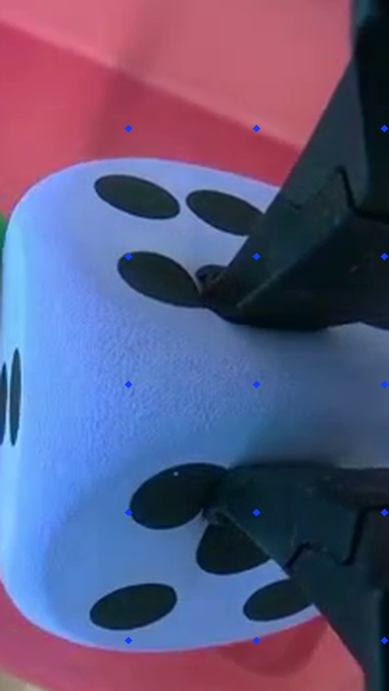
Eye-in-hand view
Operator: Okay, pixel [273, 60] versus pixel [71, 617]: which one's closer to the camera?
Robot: pixel [71, 617]
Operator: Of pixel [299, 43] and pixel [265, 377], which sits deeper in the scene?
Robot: pixel [299, 43]
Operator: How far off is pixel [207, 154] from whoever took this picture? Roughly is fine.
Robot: 9 inches
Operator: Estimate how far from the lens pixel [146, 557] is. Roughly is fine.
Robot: 4 inches
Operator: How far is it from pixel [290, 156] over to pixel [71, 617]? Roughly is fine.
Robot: 7 inches
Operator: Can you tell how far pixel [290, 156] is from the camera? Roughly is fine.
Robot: 9 inches
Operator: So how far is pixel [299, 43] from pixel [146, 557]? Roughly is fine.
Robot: 8 inches
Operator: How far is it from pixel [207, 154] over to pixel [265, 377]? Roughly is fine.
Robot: 6 inches
